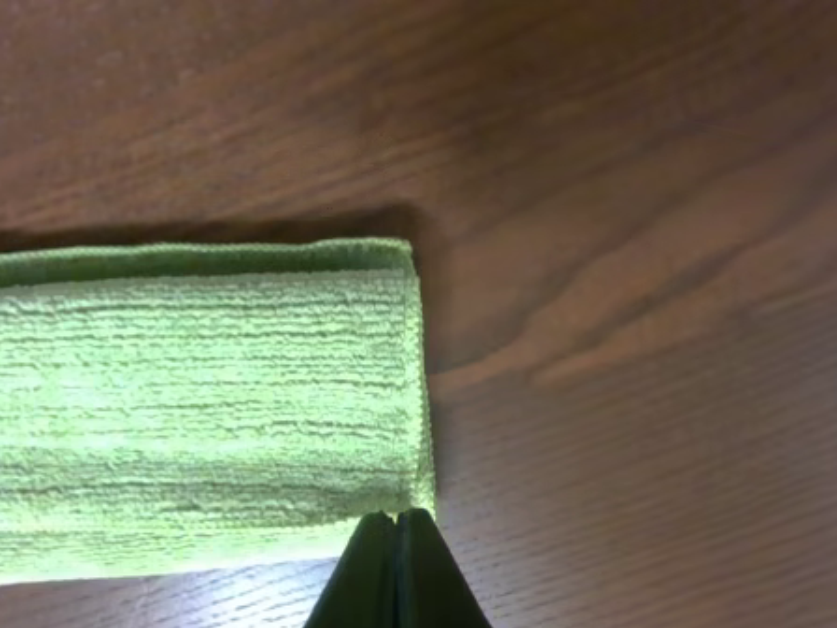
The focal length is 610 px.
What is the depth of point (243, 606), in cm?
21.3
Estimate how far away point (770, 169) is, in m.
0.195
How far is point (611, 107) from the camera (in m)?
0.194
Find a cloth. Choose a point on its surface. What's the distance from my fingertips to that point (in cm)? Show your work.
Where the fingertips would meet: pixel (385, 556), depth ≈ 9.5 cm
Cloth: pixel (90, 412), depth ≈ 19.3 cm
Ahead = object depth - fingertip depth = 19.3 - 9.5 = 9.8 cm
Right of the fingertips ≈ -9.5 cm
Down from the fingertips ≈ -1.0 cm
Straight-line distance = sqrt(ahead^2 + right^2 + down^2) = sqrt(9.8^2 + (-9.5)^2 + (-1.0)^2) = 13.7 cm
